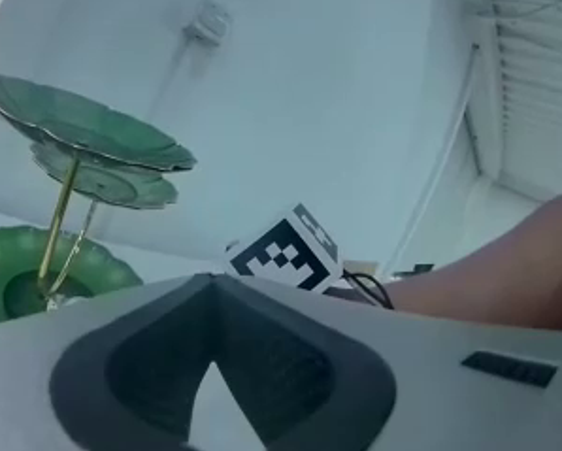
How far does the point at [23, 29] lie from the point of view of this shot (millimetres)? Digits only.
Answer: 258
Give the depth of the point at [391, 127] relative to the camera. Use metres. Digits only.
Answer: 1.249
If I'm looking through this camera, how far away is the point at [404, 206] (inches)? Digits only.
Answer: 73.2
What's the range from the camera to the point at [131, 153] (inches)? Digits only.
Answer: 7.9
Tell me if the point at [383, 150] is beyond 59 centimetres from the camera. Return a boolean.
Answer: true
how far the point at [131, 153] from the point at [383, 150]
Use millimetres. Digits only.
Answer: 1271
